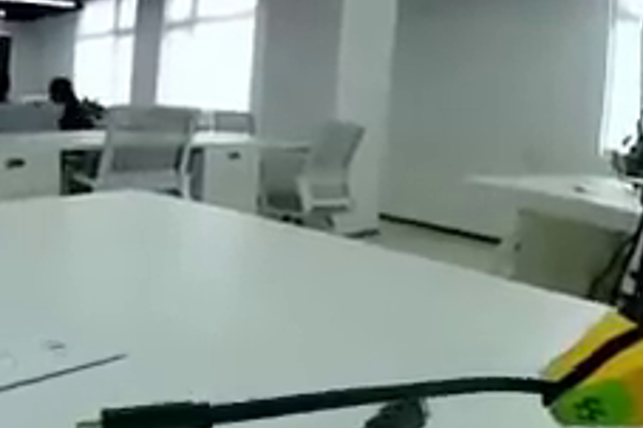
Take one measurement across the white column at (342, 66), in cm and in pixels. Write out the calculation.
True size ~ 97.8 cm
Endpoints: (259, 60), (389, 70)
Size in the image = sqrt((389 - 259)**2 + (70 - 60)**2) = 130 px
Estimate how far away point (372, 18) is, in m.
4.086
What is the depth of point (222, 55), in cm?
551.8
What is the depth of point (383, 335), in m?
0.438
